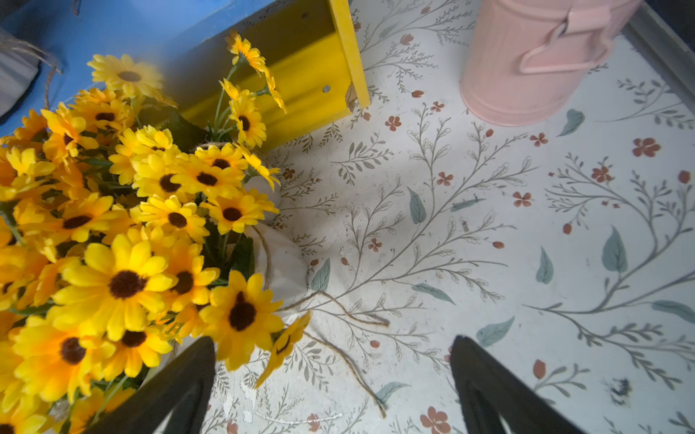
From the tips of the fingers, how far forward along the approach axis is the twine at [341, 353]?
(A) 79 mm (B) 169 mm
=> A
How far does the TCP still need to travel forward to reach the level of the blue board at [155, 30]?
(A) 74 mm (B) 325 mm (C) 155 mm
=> C
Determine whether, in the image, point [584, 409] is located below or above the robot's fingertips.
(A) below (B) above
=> A
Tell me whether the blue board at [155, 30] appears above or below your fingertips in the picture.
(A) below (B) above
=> B
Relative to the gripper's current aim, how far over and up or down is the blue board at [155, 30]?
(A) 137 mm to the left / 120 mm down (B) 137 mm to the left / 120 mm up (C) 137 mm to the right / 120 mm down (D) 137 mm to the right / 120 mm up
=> B
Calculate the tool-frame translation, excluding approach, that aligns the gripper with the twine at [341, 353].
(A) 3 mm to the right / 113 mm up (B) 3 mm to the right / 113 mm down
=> B
